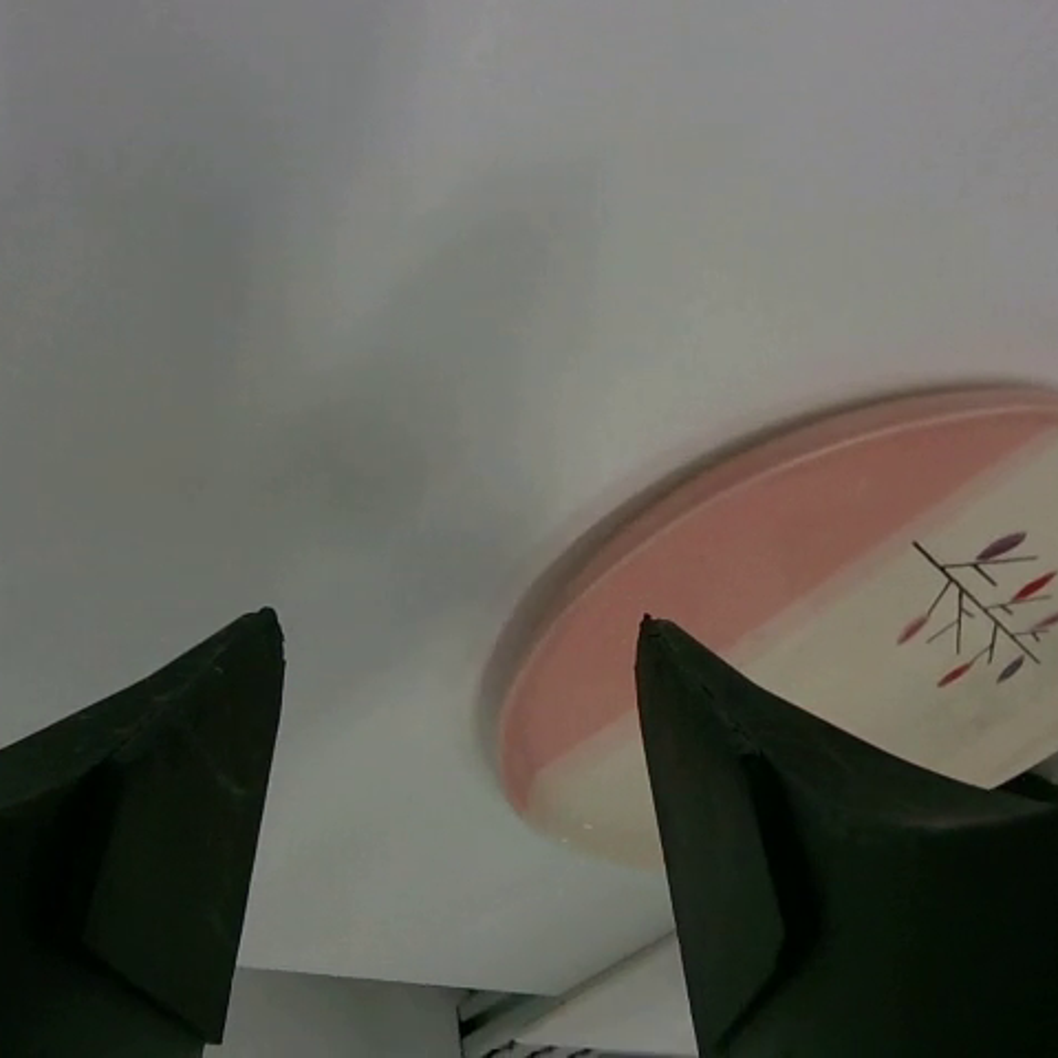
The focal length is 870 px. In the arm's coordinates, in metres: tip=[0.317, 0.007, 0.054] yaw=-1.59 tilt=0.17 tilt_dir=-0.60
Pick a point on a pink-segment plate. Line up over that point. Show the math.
Pink-segment plate: pixel (959, 571)
Where the gripper would land: (450, 475)
Gap right in the image ~ 0.135 m
Gap up in the image ~ -0.048 m
Image right, in the arm's axes = (cos(yaw), sin(yaw)) = (cos(-1.59), sin(-1.59)) = (-0.019, -1.000)
Image up, in the arm's axes = (-sin(yaw), cos(yaw)) = (1.000, -0.019)
Move = gap right * image right + gap up * image up = 0.135 * (-0.019, -1.000) + (-0.048) * (1.000, -0.019) = (-0.051, -0.134) m
New position = tip + move = (0.317, 0.007) + (-0.051, -0.134) = (0.266, -0.127) m
Length of the move = sqrt((-0.051)**2 + (-0.134)**2) = 0.143 m
Lined up before moving (within 0.02 m)? 0.143 >= 0.02, so no
